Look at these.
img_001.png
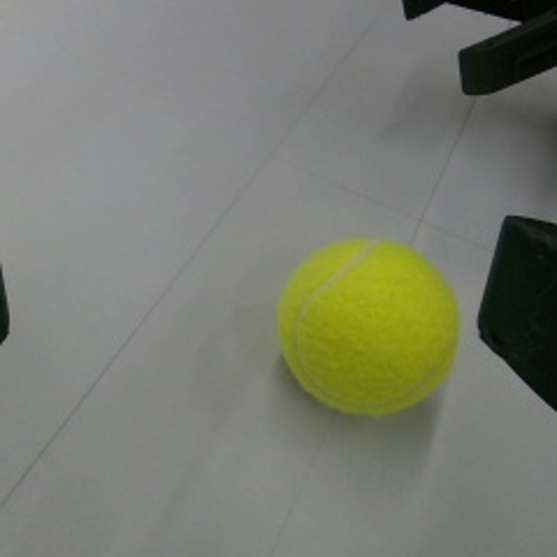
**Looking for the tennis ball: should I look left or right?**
Right.

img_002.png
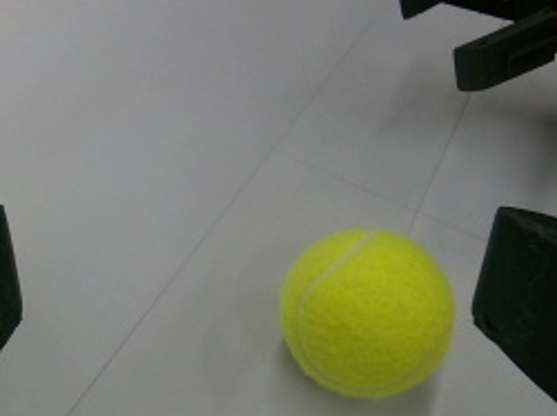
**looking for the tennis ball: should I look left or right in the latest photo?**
Right.

